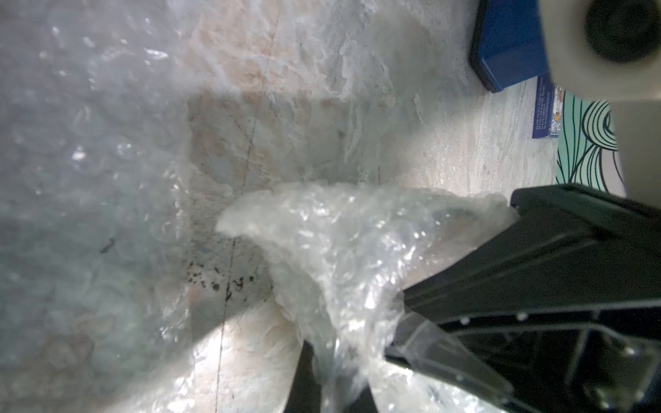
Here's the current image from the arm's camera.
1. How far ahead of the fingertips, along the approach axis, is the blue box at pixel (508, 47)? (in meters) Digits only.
0.166
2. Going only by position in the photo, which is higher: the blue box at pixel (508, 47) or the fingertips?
the blue box at pixel (508, 47)
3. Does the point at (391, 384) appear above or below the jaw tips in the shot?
below
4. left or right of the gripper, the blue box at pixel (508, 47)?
right
